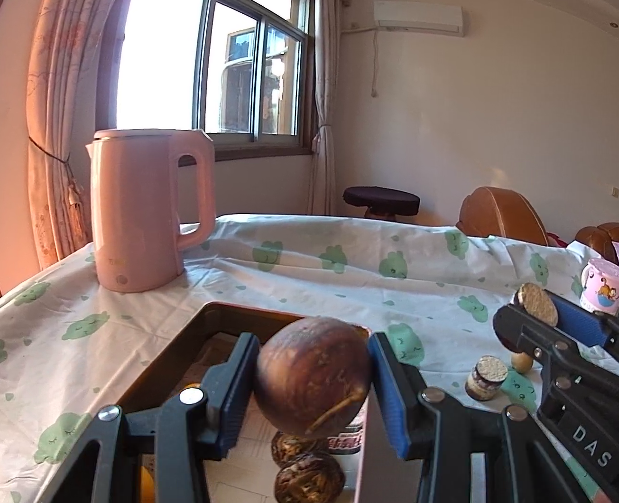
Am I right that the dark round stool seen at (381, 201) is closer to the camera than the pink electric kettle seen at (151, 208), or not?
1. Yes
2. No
2. No
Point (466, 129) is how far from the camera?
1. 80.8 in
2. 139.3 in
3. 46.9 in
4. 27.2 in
1. 80.8 in
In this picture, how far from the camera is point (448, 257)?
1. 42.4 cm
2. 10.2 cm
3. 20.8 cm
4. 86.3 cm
1. 42.4 cm
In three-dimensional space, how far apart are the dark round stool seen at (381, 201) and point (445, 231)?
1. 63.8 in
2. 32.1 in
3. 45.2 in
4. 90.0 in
1. 63.8 in
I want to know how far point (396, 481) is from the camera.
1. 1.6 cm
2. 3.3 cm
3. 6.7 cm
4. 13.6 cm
4. 13.6 cm
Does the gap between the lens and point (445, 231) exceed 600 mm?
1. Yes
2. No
2. No
